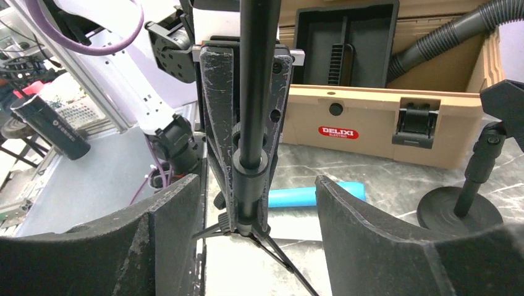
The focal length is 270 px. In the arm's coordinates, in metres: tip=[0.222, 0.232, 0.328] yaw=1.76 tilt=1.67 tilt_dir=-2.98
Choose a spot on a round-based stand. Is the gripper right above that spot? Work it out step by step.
Round-based stand: at (437, 218)
Spot straight below the gripper: (256, 180)
Offset right in the picture ≈ 0.200 m
Offset up in the picture ≈ 0.125 m, after correcting for the viewing angle (in raw pixels, the point is below the landing spot)
Picture right, in the arm's axes = (cos(yaw), sin(yaw)) = (cos(1.76), sin(1.76)) = (-0.188, 0.982)
Picture up, in the arm's axes = (-sin(yaw), cos(yaw)) = (-0.982, -0.188)
Move = offset right * picture right + offset up * picture up = 0.200 * (-0.188, 0.982) + 0.125 * (-0.982, -0.188) = (-0.160, 0.173) m
New position = tip + move = (0.222, 0.232) + (-0.160, 0.173) = (0.062, 0.405) m
Distance to move = sqrt((-0.160)^2 + 0.173^2) = 0.236 m
Lined up (within 0.02 m)? 0.236 >= 0.02, so no
